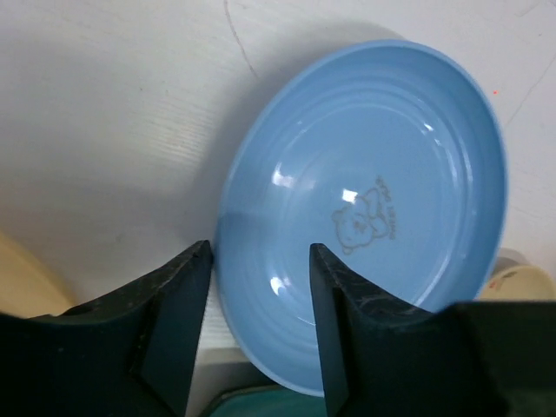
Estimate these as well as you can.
### Of the point at (511, 213) and the point at (149, 373), which lies nearer to the camera?
A: the point at (511, 213)
B: the point at (149, 373)
B: the point at (149, 373)

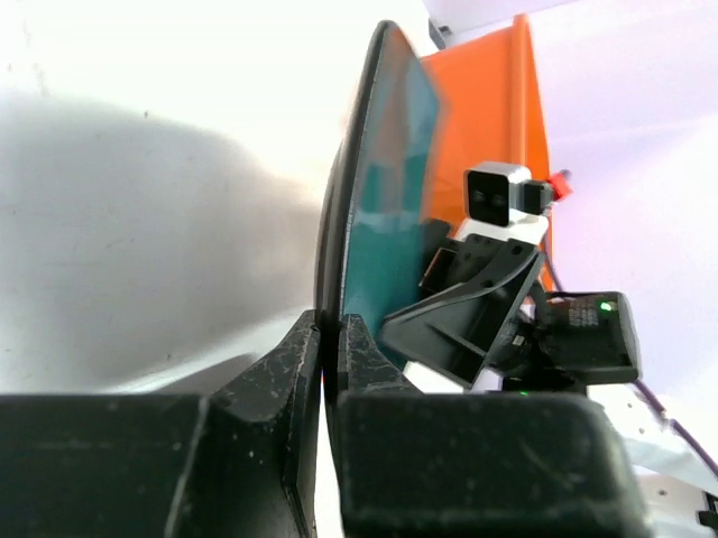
### Of the point at (646, 212) and the point at (695, 510), which lies nearer to the camera?
A: the point at (695, 510)
B: the point at (646, 212)
A: the point at (695, 510)

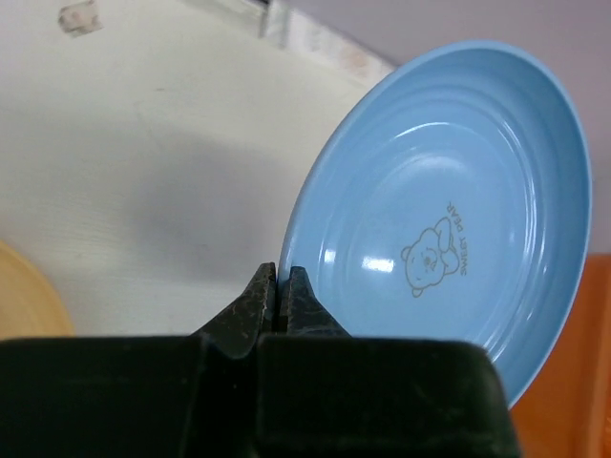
### Of the point at (109, 216) and the point at (393, 42), which lies nearer to the camera?
A: the point at (109, 216)
B: the point at (393, 42)
A: the point at (109, 216)

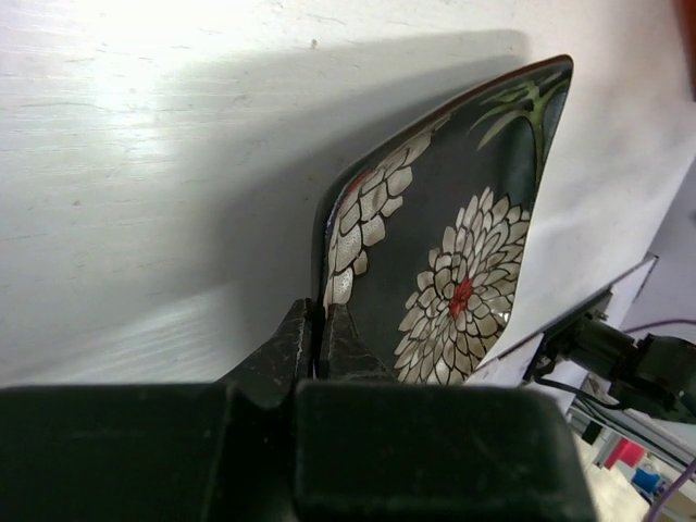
### Of the point at (240, 206) and the point at (400, 295), which lies nearer to the camera?
A: the point at (400, 295)
B: the point at (240, 206)
B: the point at (240, 206)

